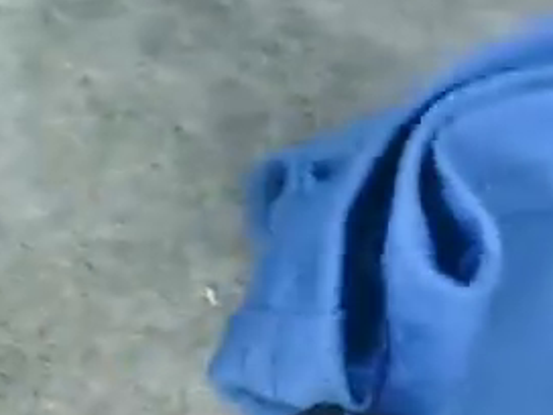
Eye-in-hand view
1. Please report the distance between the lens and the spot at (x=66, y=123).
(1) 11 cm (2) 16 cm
2
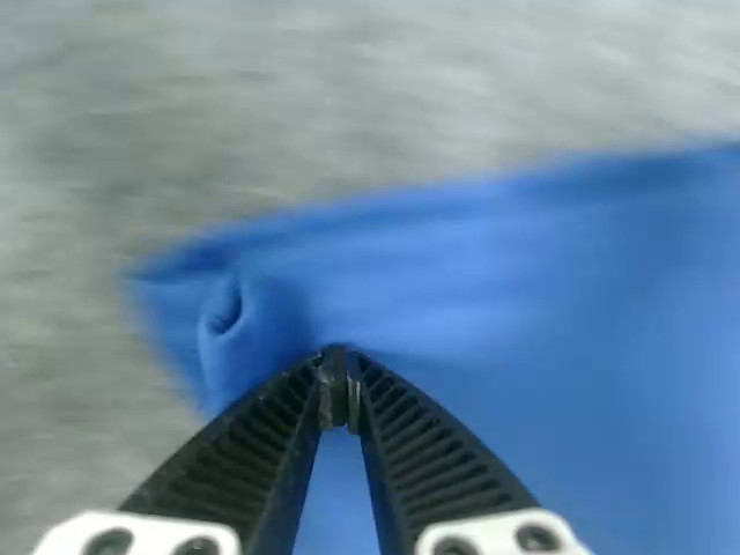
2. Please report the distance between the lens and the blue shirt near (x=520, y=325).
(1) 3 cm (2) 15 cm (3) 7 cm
2
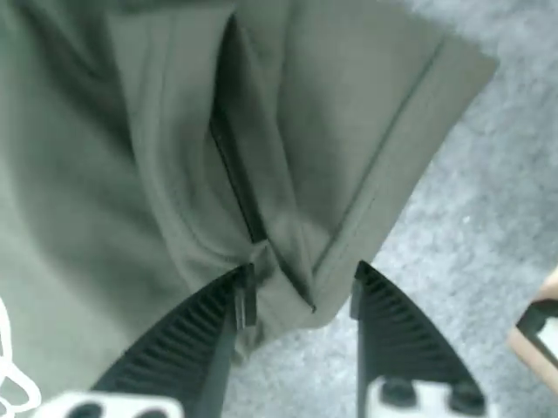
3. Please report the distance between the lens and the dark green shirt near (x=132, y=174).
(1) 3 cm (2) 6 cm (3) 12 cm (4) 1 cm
3
